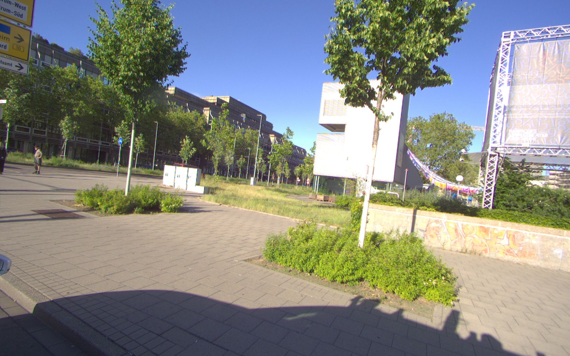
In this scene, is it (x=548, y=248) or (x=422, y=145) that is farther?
(x=422, y=145)

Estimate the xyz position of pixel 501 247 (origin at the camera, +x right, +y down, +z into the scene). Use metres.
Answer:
(5.38, 1.49, 7.32)

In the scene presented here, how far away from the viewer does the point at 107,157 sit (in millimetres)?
67980

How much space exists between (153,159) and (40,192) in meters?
67.1

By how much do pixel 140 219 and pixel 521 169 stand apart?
1675cm

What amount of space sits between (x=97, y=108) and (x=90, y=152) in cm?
2159

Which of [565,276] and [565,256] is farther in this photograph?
[565,256]

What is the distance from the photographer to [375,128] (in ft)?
17.3

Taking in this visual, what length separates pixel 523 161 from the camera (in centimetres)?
1652

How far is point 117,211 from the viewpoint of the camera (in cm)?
753

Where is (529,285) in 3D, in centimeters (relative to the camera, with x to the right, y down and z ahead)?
(438, 174, 529)

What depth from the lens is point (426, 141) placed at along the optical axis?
6917cm

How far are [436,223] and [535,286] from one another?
2.89 meters

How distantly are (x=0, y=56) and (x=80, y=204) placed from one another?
17.2 ft

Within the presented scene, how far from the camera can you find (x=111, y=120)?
61307 millimetres

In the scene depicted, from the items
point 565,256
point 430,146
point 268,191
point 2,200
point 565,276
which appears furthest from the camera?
point 430,146

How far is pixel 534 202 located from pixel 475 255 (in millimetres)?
7355

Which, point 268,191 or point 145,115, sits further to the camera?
point 268,191

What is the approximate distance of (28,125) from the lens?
50.0 meters

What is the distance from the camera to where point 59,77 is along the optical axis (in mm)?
49263

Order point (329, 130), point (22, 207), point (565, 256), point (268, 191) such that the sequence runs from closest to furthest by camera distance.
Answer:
point (565, 256) → point (22, 207) → point (268, 191) → point (329, 130)

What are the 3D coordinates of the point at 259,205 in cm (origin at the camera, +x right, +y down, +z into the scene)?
(-107, 75, 1175)

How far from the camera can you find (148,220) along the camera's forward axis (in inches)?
284
